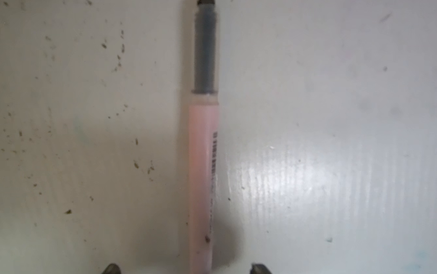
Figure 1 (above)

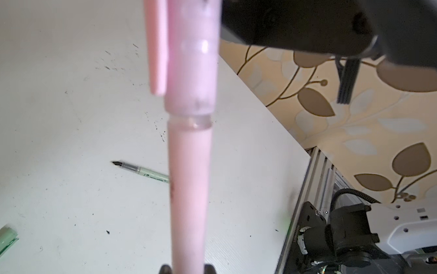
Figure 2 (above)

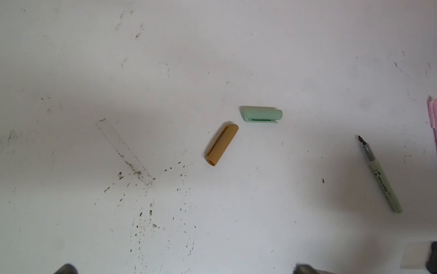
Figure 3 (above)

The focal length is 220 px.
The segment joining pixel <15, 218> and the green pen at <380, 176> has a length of 470 mm.
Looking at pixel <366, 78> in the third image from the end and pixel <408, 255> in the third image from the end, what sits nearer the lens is pixel <366, 78> in the third image from the end.
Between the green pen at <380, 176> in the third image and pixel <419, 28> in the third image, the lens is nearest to the green pen at <380, 176> in the third image.
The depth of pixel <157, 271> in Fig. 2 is 299 mm.
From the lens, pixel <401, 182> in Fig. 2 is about 681 mm away.
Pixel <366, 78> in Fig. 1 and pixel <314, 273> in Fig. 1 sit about 88 mm from each other.
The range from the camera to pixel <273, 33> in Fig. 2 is 112 mm.
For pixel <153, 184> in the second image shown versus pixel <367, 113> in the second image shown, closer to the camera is pixel <153, 184> in the second image shown.
